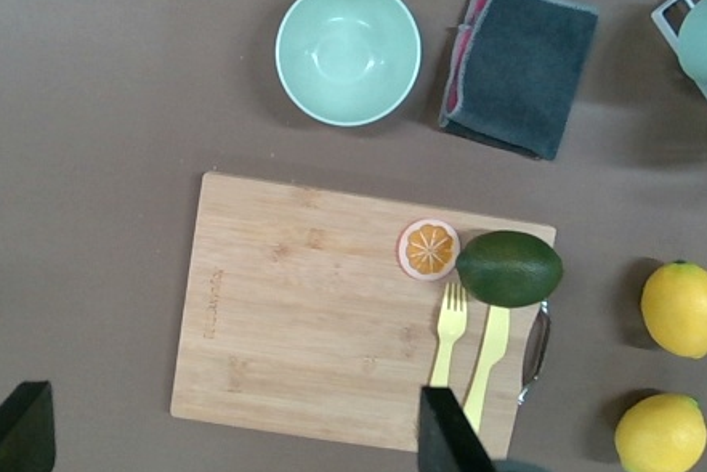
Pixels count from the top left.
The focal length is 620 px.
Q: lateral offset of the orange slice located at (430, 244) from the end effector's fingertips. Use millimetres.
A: right: 149 millimetres
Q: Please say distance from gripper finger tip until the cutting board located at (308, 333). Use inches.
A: 16.9 inches
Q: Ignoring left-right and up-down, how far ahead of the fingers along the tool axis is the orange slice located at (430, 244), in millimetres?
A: 399 millimetres
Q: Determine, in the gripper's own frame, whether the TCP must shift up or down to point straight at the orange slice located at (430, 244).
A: down
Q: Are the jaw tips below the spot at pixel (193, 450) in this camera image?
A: no
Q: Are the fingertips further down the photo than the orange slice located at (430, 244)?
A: yes
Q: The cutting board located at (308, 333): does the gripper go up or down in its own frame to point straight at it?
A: down
